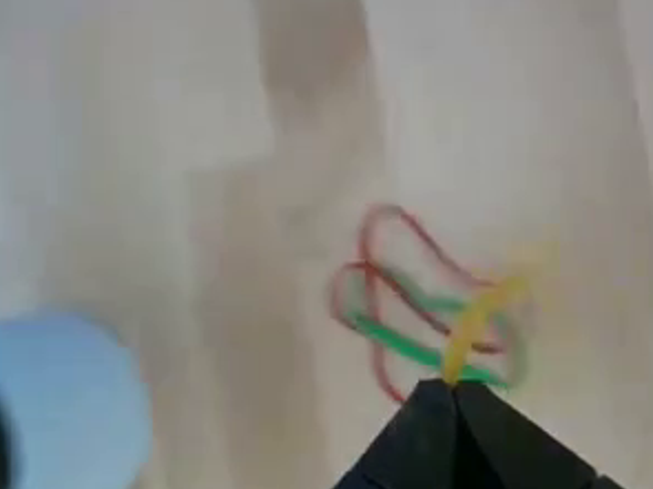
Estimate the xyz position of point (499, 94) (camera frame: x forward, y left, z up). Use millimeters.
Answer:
(266, -64, 55)

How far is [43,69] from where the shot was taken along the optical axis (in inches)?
13.56

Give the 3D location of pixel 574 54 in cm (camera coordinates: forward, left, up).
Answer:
(25.6, -8.9, 6.8)

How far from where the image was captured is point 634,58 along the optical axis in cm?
24.8

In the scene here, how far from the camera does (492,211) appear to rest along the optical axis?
267mm

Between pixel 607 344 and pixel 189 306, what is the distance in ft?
0.57

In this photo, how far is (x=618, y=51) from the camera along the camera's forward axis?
0.820 feet

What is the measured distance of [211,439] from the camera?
0.31m

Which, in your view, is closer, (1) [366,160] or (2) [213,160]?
(1) [366,160]

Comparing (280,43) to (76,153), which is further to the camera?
(76,153)

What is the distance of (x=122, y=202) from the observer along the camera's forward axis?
32.8cm

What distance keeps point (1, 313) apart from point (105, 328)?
0.06 meters

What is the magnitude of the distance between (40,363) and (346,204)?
5.33 inches

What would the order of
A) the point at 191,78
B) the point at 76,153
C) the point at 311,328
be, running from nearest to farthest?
the point at 311,328 < the point at 191,78 < the point at 76,153

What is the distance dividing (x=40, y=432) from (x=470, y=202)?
18.2cm

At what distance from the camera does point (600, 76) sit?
252mm

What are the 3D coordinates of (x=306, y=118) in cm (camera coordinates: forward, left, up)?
(29.5, 0.8, 5.0)

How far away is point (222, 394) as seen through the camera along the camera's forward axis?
310 millimetres

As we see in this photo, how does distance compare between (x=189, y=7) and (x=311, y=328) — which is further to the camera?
(x=189, y=7)

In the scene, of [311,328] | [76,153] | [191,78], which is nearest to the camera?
[311,328]

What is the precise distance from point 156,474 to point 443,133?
196 mm

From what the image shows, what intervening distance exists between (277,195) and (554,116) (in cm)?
11.4

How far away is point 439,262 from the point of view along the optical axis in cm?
27.4
